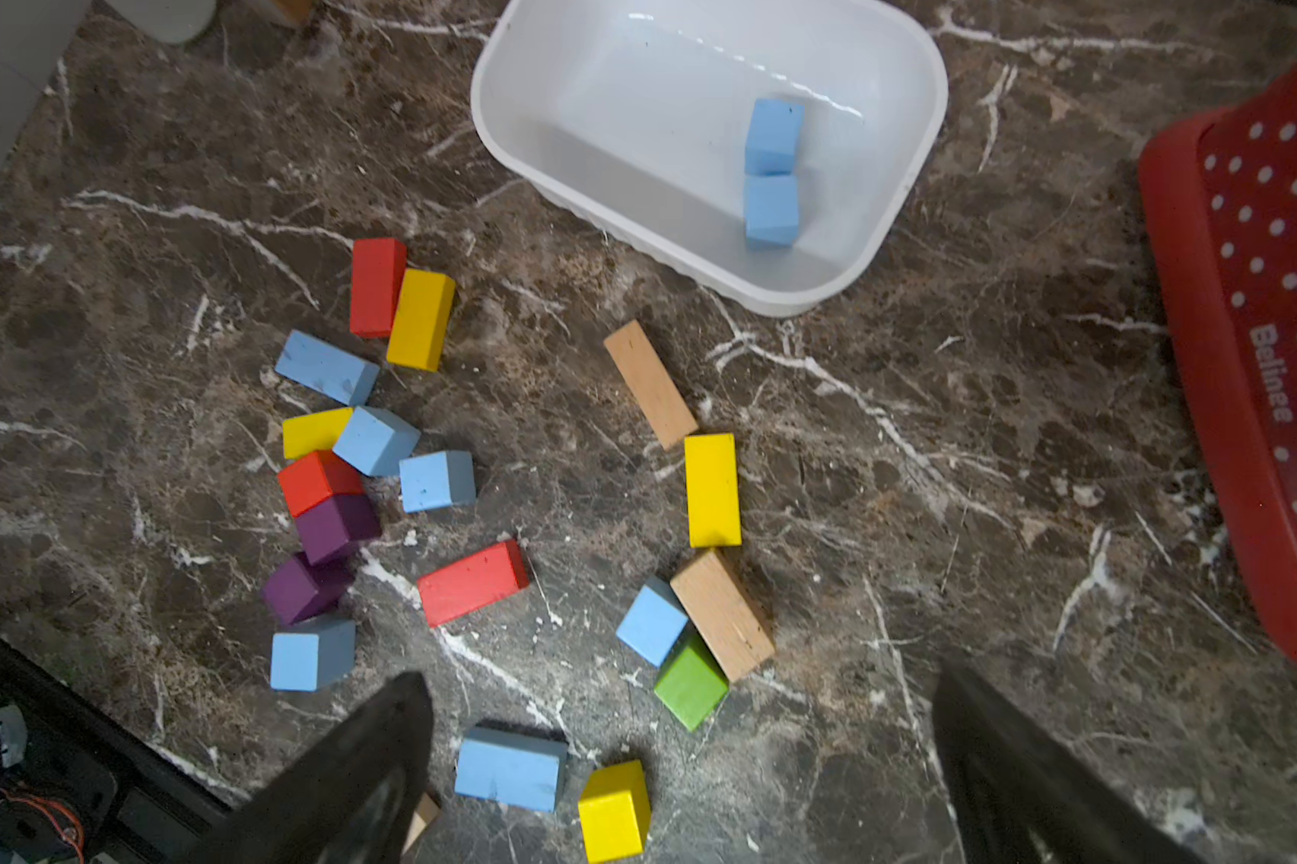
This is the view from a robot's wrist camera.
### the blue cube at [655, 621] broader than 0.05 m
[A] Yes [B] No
B

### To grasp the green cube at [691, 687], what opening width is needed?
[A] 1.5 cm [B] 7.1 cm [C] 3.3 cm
C

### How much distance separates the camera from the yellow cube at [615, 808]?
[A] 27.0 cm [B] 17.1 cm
A

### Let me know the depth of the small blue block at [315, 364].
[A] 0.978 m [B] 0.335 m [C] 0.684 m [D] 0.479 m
B

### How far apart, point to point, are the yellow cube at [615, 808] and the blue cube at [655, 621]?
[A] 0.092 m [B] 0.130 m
A

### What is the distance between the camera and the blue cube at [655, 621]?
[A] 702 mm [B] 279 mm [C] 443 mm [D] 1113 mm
B

